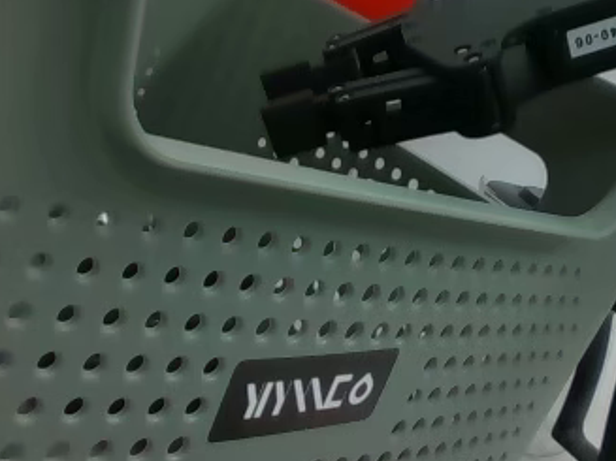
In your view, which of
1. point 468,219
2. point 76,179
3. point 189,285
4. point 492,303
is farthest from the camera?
point 492,303

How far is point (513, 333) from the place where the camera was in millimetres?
344

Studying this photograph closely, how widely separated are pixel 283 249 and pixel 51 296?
0.05 metres

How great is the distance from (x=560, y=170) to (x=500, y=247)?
0.457 ft

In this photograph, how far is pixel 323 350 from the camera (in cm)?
27.1

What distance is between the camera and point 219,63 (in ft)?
1.72

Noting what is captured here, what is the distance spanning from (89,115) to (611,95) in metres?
0.27

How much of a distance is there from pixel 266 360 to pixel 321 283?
0.070 feet

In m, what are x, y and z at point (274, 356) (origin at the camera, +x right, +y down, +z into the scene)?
(-0.008, 0.029, 0.260)

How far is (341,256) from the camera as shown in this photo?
25.7cm

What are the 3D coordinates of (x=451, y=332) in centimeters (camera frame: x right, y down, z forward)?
(3.9, 2.8, 31.0)

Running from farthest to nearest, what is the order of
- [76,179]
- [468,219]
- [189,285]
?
[468,219]
[189,285]
[76,179]

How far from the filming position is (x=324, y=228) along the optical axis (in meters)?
0.25

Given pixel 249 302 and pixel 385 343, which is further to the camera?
pixel 385 343

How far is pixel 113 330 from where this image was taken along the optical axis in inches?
8.86

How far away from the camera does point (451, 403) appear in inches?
13.10

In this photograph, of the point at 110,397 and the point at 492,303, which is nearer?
the point at 110,397

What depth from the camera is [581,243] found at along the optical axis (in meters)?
0.34

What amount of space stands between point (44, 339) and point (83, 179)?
3.4cm

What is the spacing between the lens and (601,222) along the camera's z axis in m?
0.33

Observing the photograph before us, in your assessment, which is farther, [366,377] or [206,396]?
[366,377]

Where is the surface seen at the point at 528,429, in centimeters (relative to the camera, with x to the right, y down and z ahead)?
(7.5, 6.8, 39.3)

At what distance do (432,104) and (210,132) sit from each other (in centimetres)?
17.6
